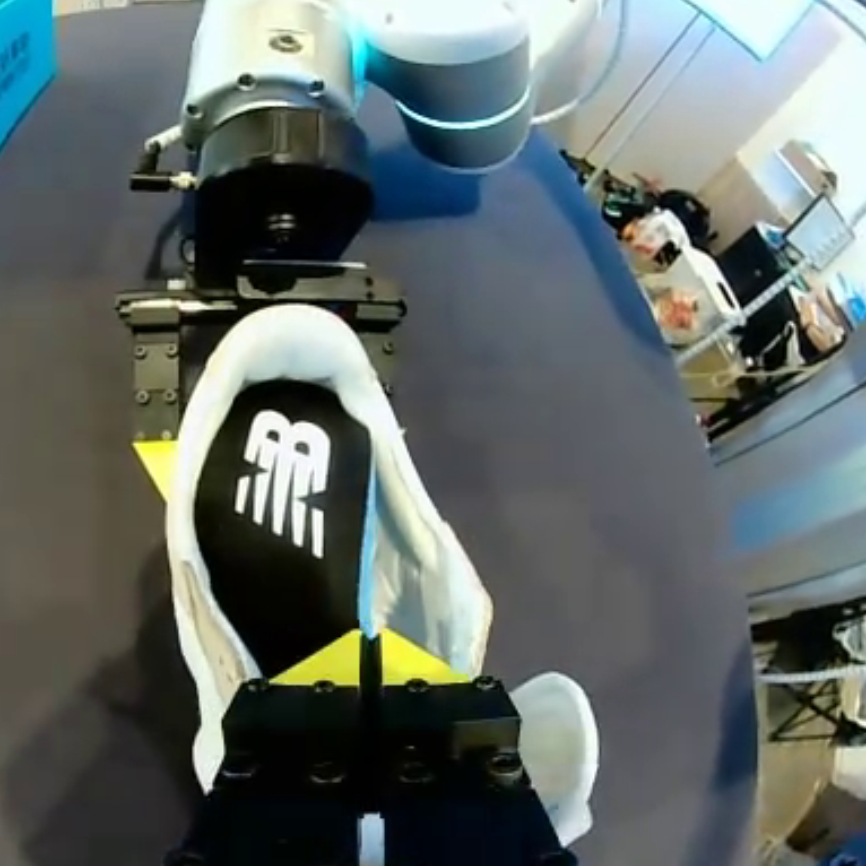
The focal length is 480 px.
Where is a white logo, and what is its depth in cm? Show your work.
Position in the image: (290, 451)
Edge pixels: (278, 536), (286, 419)
Span in pixels = sqrt((286 - 278)^2 + (536 - 419)^2) = 117 px
True span ≈ 3.8 cm
Depth = focal length * true span / span in pixels = 480 * 3.8 / 117 = 15.6 cm
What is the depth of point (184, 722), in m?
0.184
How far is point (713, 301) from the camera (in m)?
1.615
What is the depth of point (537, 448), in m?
0.304
